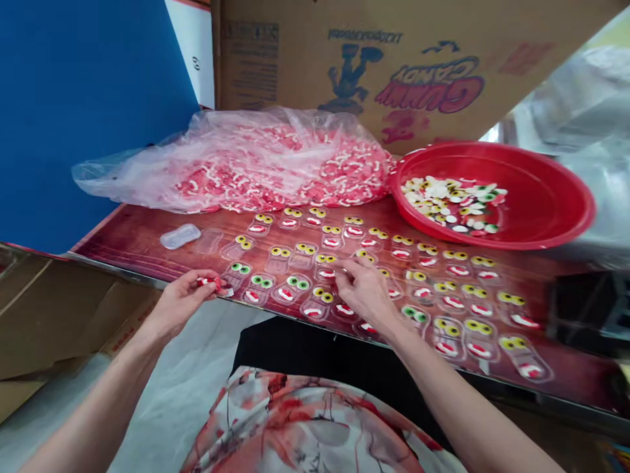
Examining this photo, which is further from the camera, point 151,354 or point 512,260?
point 512,260

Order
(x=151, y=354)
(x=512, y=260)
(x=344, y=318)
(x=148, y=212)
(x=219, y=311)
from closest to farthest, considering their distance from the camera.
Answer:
(x=151, y=354)
(x=344, y=318)
(x=148, y=212)
(x=512, y=260)
(x=219, y=311)

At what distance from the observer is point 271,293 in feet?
1.180

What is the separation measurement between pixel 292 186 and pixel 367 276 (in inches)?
10.88

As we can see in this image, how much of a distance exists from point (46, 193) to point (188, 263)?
0.643 meters

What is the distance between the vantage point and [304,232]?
17.61 inches

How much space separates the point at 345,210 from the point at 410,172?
16.2 centimetres

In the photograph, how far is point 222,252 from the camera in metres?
0.389

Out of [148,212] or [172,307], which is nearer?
[172,307]

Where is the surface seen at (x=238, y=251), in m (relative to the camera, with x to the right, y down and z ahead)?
(-0.157, 0.040, 0.395)

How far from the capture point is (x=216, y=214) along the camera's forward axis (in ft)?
1.435

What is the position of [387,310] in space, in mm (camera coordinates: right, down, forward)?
(90, 129, 292)

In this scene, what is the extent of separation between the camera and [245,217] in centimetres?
44.2

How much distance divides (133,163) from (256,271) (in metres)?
0.314

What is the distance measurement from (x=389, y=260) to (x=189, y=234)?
408mm

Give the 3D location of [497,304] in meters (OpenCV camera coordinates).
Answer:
(0.305, 0.158, 0.430)

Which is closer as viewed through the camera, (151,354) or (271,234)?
(151,354)

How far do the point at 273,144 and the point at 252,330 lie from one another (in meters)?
0.533

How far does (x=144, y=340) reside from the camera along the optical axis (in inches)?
7.68

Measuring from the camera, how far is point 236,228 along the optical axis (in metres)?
0.422

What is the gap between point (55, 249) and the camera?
481mm

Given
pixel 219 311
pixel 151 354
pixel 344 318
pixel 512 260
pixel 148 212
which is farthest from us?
pixel 219 311

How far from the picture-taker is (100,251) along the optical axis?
0.339m
